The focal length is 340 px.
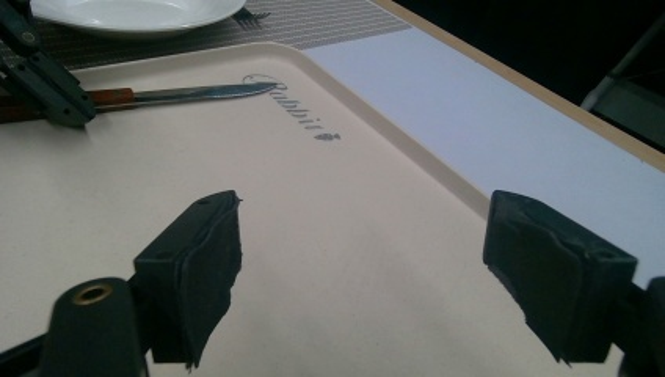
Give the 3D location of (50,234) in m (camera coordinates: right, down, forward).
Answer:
(-0.135, 0.022, 0.162)

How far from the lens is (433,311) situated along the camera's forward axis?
0.577ft

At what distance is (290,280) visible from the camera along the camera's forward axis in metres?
0.171

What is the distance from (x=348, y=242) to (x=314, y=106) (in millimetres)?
132

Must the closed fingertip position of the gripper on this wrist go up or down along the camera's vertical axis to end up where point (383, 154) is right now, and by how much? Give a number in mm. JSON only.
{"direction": "up", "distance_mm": 32}

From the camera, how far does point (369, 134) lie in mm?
269

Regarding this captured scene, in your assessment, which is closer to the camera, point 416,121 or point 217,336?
point 217,336

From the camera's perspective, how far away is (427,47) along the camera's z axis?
0.418 metres

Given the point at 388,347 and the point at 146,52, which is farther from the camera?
the point at 146,52

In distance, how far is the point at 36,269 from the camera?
0.493 feet

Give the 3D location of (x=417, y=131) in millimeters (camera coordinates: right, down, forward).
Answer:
(73, -49, 291)

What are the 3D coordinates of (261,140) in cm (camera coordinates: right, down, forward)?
(-4.9, -3.3, 23.8)

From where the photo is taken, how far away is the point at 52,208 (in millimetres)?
172

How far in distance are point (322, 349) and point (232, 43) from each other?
29.0 cm

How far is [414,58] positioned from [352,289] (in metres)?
0.305

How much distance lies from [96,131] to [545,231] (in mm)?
243

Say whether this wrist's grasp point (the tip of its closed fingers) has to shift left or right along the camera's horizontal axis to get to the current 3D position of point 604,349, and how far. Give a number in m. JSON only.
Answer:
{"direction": "right", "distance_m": 0.045}

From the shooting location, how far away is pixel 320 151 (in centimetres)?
24.3

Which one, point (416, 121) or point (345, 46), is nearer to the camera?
point (416, 121)

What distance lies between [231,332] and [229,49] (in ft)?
0.785

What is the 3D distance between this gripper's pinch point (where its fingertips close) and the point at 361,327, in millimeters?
78

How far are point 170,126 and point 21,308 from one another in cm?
12.9

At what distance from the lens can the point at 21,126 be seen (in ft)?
0.666

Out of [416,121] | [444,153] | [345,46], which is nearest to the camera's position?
[444,153]

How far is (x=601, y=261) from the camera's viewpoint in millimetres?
62

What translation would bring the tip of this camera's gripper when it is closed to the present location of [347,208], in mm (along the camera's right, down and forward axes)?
(1, 6, 100)

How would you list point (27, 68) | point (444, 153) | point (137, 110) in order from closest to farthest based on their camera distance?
point (27, 68), point (137, 110), point (444, 153)
